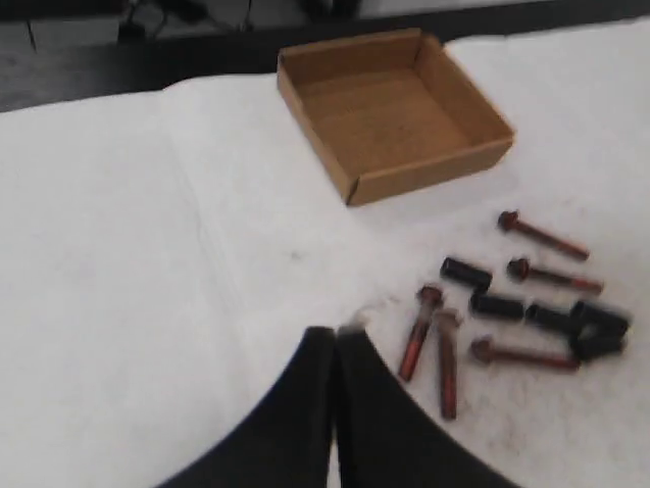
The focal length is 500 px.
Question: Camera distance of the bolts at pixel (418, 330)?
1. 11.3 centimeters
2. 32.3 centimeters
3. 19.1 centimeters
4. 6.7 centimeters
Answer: 2

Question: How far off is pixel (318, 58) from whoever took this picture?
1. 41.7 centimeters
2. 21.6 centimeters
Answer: 1

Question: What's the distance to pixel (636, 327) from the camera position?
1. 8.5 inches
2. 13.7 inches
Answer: 2

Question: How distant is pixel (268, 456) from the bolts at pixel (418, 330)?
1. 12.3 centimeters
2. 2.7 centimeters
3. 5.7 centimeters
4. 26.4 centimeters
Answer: 4

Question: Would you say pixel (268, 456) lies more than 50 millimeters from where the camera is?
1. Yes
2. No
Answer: 1

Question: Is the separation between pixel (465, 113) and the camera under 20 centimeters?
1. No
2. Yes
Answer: 1

